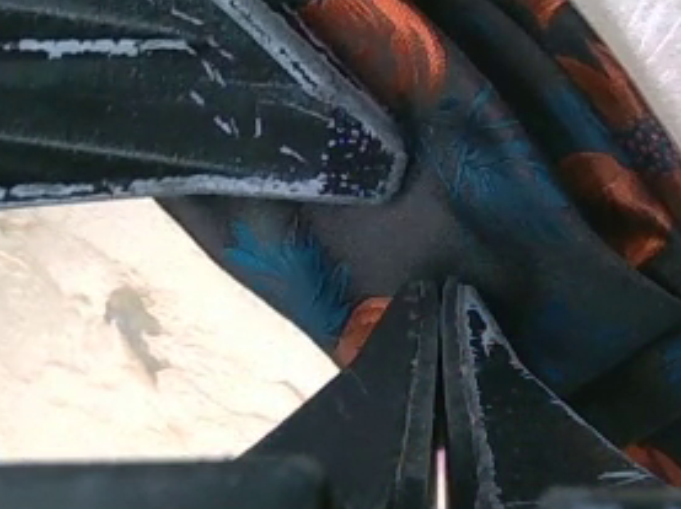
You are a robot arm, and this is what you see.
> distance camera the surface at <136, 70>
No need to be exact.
Approximately 130 mm.
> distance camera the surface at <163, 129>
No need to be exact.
Approximately 136 mm.
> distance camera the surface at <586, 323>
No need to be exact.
Approximately 140 mm.
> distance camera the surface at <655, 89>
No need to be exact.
Approximately 149 mm.
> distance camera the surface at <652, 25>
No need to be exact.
Approximately 147 mm.
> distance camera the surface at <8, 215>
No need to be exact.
Approximately 243 mm.
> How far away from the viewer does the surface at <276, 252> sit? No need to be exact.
Approximately 153 mm.
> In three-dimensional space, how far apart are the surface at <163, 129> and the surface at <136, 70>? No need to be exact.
Approximately 10 mm.
